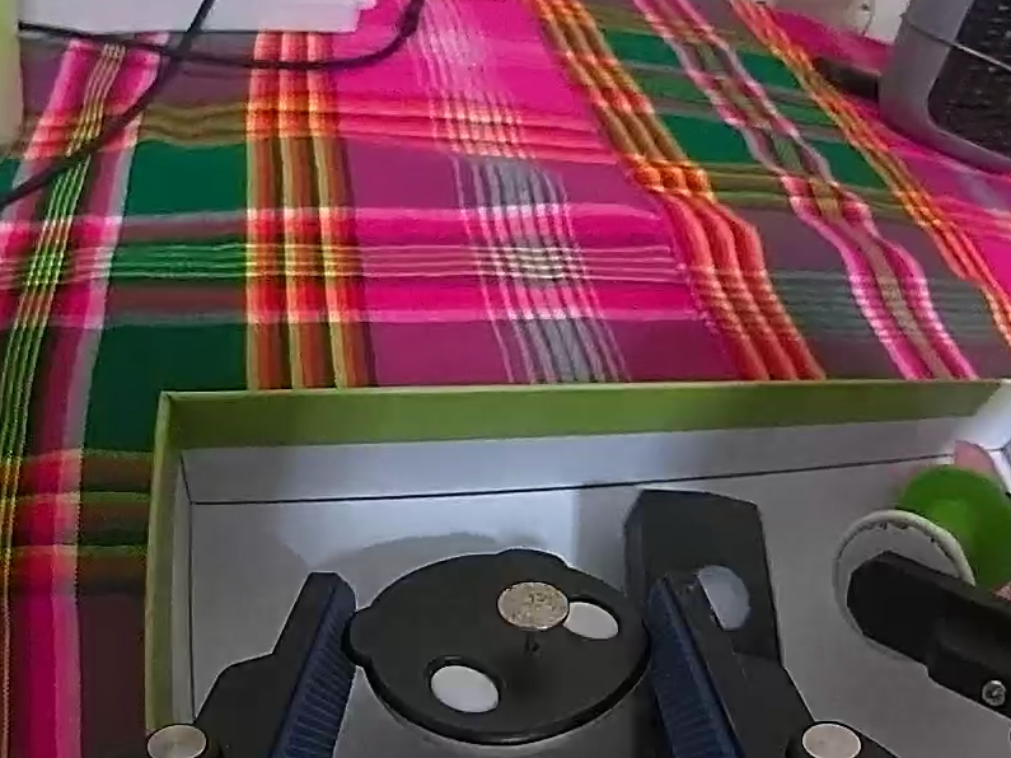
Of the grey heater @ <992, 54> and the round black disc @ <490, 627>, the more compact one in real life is the round black disc.
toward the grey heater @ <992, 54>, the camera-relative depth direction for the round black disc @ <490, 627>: farther
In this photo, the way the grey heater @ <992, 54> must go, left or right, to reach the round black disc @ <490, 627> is left.
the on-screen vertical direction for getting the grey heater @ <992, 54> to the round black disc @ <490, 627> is down
